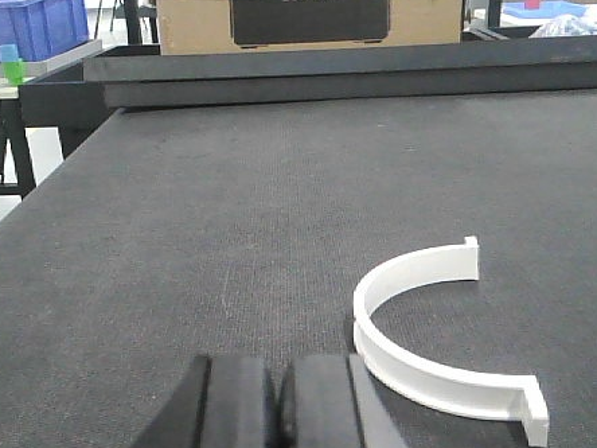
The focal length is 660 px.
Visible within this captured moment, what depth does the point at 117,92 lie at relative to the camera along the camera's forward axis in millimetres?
1034

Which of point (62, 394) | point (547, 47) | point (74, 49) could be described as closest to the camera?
point (62, 394)

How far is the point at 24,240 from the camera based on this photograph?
0.58 m

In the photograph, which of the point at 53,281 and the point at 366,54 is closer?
the point at 53,281

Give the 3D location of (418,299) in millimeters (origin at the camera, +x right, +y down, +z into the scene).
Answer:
(81, 51, 460)

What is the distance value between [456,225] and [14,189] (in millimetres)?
1266

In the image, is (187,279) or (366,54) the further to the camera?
(366,54)

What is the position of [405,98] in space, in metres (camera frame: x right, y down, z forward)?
(0.163, -0.192, 1.030)

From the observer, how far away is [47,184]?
72.9cm

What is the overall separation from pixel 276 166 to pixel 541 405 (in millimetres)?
470

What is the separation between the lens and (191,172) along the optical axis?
2.438 feet

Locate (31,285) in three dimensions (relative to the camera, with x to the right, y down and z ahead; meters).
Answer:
(-0.202, 0.047, 0.500)

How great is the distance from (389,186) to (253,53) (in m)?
0.43

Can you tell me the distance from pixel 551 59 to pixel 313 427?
104.1 centimetres

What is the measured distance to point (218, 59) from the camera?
1012 millimetres

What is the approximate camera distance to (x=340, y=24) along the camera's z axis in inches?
40.38

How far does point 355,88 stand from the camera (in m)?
1.04

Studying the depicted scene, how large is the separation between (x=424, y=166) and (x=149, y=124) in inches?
16.97

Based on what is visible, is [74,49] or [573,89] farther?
[74,49]

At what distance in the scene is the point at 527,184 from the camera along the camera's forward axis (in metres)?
0.66

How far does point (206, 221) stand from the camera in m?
0.60

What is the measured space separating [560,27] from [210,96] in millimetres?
1151

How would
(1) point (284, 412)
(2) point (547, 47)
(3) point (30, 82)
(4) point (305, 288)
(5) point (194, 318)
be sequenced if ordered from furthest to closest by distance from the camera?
(3) point (30, 82) > (2) point (547, 47) > (4) point (305, 288) > (5) point (194, 318) > (1) point (284, 412)
